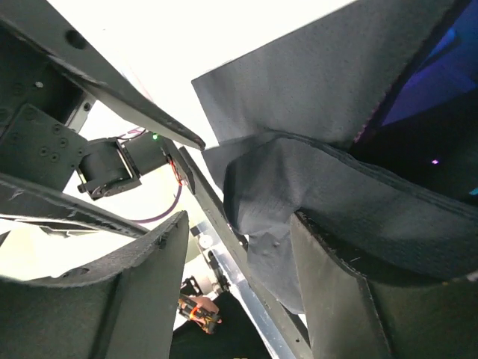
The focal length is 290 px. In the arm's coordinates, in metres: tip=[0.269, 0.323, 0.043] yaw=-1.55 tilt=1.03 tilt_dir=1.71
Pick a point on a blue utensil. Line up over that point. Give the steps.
Blue utensil: at (429, 82)
Going straight down, the gripper lands at: (263, 202)
Offset right in the image ~ 0.035 m
Offset up in the image ~ 0.092 m
Image right, in the arm's axes = (cos(yaw), sin(yaw)) = (cos(-1.55), sin(-1.55)) = (0.021, -1.000)
Image up, in the arm's axes = (-sin(yaw), cos(yaw)) = (1.000, 0.021)
Move = offset right * image right + offset up * image up = 0.035 * (0.021, -1.000) + 0.092 * (1.000, 0.021) = (0.093, -0.033) m
Target = tip + move = (0.269, 0.323) + (0.093, -0.033) = (0.362, 0.290) m
Distance to move = sqrt(0.093**2 + (-0.033)**2) = 0.099 m
Already lined up (within 0.02 m)? 0.099 >= 0.02, so no
